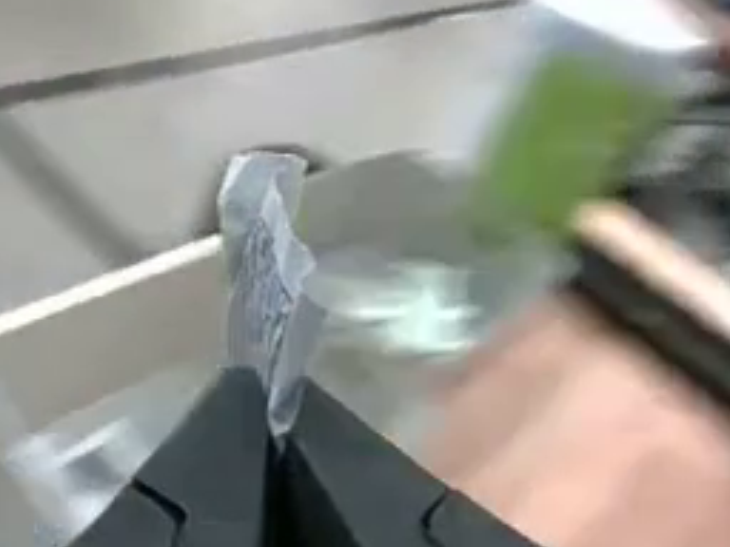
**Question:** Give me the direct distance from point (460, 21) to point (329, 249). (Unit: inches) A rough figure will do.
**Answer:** approximately 134 in

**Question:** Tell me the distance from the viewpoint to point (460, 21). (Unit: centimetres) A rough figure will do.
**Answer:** approximately 388 cm

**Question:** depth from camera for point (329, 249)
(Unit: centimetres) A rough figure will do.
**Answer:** approximately 65 cm

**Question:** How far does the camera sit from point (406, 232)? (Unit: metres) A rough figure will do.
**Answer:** approximately 0.67 m

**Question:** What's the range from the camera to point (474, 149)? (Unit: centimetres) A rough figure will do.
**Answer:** approximately 65 cm

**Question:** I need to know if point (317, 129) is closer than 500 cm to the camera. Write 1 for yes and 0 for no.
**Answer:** 1

